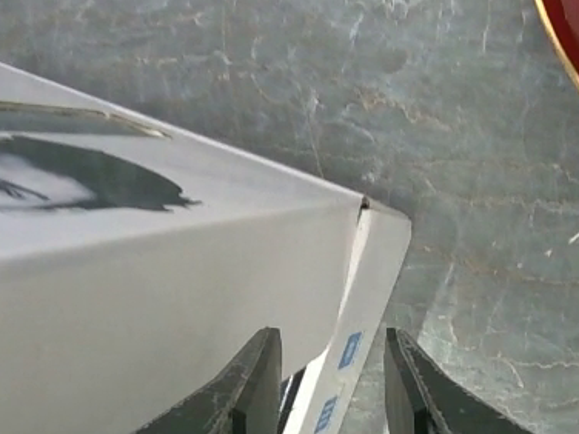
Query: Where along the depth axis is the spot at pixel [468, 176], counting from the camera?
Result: 26.3 cm.
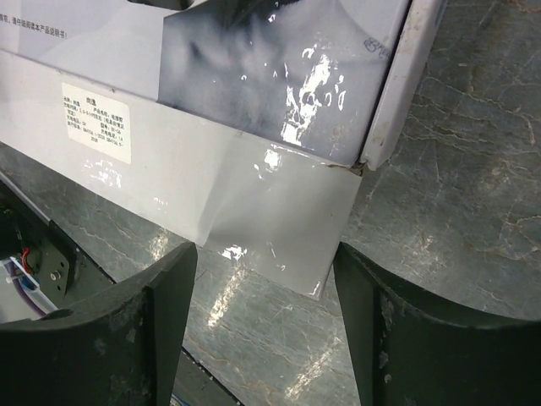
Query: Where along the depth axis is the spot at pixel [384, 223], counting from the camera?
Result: 18.1 cm.
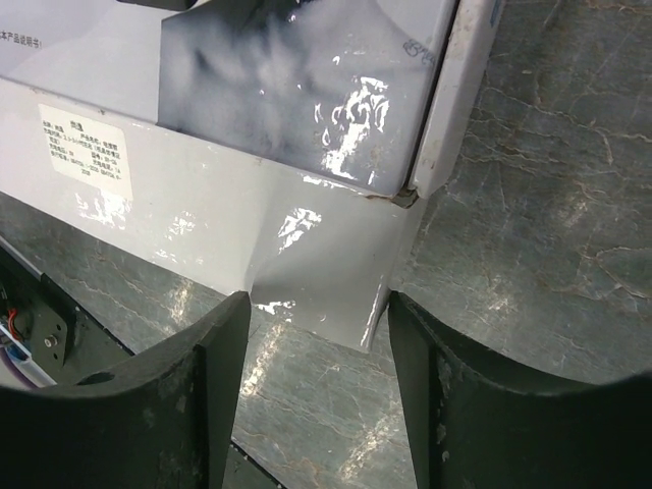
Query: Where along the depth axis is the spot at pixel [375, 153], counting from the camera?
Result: 11.2 cm.
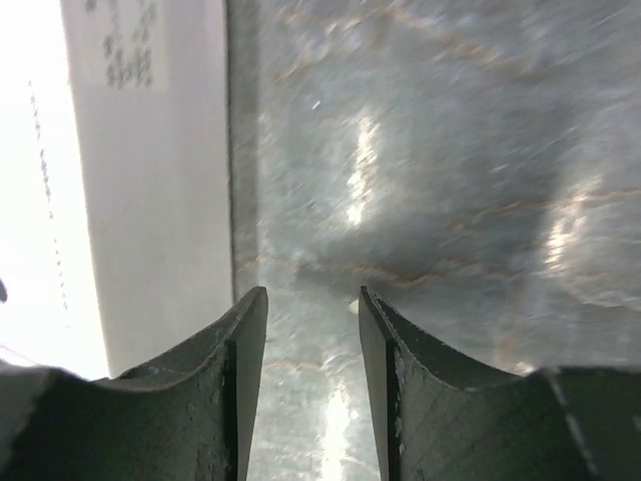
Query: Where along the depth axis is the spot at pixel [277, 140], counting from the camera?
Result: 15.2 cm.
